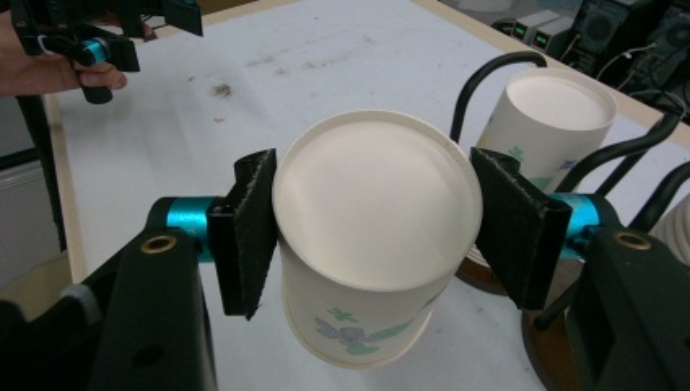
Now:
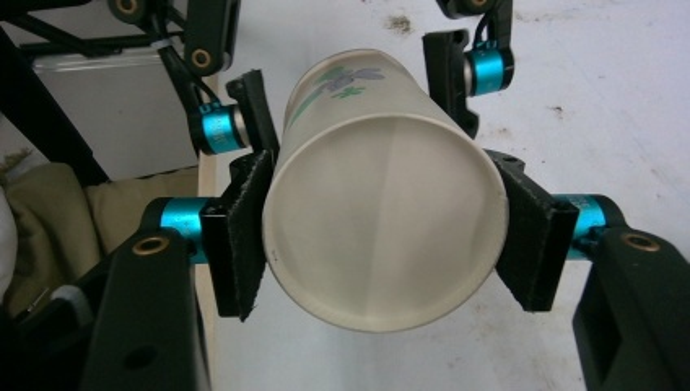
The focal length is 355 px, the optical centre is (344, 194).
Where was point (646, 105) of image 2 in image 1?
[403, 103]
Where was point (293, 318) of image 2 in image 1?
hidden
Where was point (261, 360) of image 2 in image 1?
hidden
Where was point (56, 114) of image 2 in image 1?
out of view
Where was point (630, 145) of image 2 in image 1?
hidden
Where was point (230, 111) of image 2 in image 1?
moved
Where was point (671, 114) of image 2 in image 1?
[418, 105]
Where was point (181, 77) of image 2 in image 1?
moved
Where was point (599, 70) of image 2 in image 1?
[370, 88]
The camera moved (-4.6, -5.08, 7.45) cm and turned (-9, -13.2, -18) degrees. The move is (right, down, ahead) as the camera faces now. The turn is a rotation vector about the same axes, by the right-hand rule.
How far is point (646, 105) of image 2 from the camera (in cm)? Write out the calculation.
Match in image 1: (403, 103)
Lens distortion: small
Without the rotation = (403, 103) rotated by (9, 13.2, 18) degrees = (536, 71)
Shift in x = 536 - 646 = -110 px
Pixels from centre = 536 - 344 = 192 px
Depth = (focal length * move right - pixels from centre * move ahead) / shift = (355 * (-4.6) - 192 * 7.45) / (-110) = (-1633 - 1430.4) / (-110) = -3063.4 / (-110) = 27.8 cm
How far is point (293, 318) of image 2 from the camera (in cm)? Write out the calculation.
Match in image 1: hidden, so can't triangulate
Depth ≈ 19.4 cm
